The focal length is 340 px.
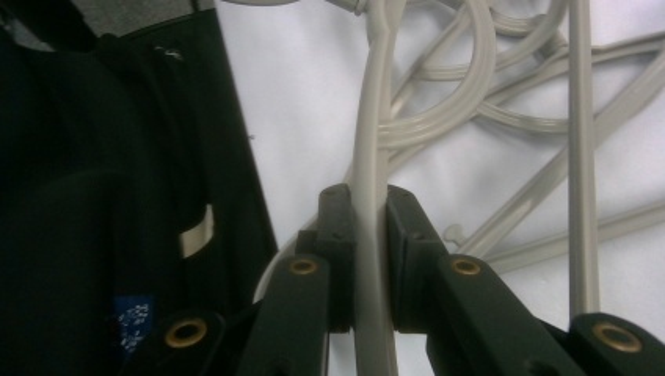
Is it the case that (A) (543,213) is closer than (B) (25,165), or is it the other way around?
(A) (543,213)

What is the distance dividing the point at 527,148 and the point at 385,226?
14.4 centimetres

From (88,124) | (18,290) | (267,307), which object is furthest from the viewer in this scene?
(88,124)

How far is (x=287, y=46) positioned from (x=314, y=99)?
1.82 inches

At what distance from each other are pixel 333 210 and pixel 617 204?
180mm

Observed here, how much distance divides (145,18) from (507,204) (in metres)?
1.291

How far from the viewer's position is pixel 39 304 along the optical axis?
22.0 cm

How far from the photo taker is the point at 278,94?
22.5 cm

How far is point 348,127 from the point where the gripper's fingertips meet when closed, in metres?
0.110

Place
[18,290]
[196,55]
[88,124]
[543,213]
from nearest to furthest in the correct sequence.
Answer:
[543,213] < [18,290] < [88,124] < [196,55]

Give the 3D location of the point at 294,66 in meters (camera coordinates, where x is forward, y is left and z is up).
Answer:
(0.229, 0.025, 0.082)

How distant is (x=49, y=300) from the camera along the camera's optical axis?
0.731 feet

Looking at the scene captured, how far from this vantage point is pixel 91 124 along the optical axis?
28.4 centimetres

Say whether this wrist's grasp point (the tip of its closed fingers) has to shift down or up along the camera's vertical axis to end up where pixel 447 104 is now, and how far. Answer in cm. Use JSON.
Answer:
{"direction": "up", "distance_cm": 4.1}

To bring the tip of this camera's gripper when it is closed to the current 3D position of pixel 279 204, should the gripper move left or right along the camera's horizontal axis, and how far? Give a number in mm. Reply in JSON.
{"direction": "left", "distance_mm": 40}

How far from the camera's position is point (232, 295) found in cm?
26.6

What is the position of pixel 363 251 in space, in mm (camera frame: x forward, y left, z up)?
(92, -8, -17)

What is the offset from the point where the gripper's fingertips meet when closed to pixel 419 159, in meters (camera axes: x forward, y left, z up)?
(0.091, -0.043, 0.024)

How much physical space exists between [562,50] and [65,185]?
35.2 cm

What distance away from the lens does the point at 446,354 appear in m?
0.066

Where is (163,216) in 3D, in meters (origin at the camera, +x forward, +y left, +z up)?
(0.276, 0.136, -0.024)

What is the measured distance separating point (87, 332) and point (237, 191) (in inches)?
5.40

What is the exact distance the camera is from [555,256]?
0.181 metres

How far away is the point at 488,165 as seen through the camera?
0.649 feet

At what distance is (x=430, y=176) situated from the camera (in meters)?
0.200

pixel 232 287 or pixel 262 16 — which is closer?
pixel 262 16

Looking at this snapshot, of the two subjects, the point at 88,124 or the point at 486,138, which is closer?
the point at 486,138
